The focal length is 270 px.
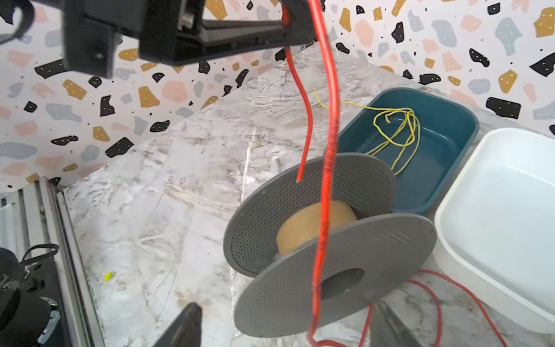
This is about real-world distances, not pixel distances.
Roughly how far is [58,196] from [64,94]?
18.4cm

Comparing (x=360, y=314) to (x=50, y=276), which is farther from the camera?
(x=50, y=276)

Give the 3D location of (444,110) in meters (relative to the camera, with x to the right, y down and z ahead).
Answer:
(0.288, -0.103, 0.460)

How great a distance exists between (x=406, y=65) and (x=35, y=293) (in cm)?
78.4

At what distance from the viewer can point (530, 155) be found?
1.295 feet

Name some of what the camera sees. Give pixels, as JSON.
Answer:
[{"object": "cables", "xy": [331, 146]}]

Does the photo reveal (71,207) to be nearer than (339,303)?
No

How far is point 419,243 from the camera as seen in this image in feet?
0.812

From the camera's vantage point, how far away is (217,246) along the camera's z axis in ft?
1.390

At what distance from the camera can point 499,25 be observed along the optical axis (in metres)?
0.445

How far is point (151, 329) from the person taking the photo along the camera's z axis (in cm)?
36.7

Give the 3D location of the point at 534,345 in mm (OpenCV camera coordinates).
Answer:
(274, 170, 294)

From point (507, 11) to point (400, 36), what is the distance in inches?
7.79

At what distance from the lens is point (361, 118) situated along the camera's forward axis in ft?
1.514

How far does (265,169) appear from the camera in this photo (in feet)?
1.659

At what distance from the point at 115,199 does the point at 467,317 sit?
1.848 ft

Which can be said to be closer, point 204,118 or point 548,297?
point 548,297

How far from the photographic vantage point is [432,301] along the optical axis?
0.334m
